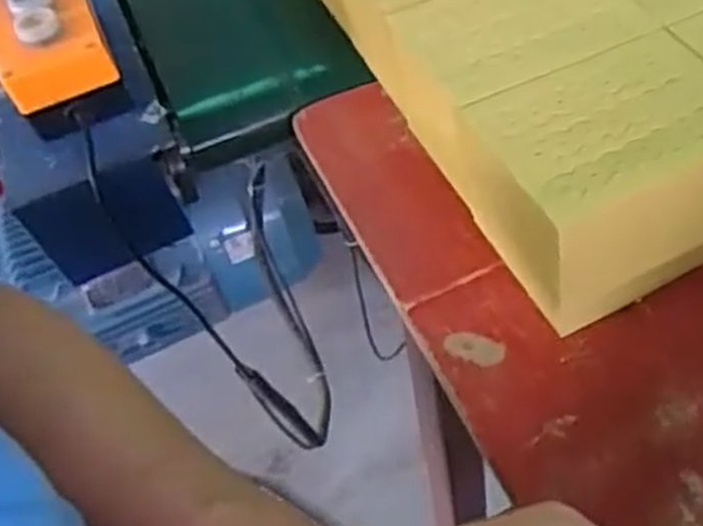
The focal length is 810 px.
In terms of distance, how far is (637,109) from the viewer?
1.547 ft

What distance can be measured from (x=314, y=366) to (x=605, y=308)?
2.538 ft

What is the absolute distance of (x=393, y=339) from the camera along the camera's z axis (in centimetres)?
125.9

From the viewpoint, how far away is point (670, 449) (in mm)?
456

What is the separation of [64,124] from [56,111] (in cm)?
1.4

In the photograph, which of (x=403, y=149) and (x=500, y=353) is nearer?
(x=500, y=353)

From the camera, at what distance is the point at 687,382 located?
47.9cm

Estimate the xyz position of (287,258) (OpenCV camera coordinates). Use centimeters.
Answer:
(-9.6, -1.2, 138.1)

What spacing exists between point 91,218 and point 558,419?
39.0 centimetres

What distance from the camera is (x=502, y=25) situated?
1.770 feet

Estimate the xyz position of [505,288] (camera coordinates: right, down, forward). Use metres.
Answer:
(0.104, 0.018, 0.540)

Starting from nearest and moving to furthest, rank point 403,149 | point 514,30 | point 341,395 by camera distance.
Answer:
1. point 514,30
2. point 403,149
3. point 341,395

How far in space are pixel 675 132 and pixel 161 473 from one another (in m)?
0.326

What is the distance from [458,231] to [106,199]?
26.5 centimetres

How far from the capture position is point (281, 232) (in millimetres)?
1343

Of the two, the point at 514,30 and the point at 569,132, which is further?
the point at 514,30

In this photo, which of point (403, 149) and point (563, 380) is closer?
point (563, 380)

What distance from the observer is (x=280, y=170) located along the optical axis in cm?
133.5

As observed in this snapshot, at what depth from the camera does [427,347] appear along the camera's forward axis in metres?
0.528

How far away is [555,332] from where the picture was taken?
51.5 centimetres

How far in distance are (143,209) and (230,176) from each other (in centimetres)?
41.8

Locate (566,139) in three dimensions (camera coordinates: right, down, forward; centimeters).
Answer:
(12.9, -7.3, 46.8)

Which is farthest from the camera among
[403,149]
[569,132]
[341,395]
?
[341,395]
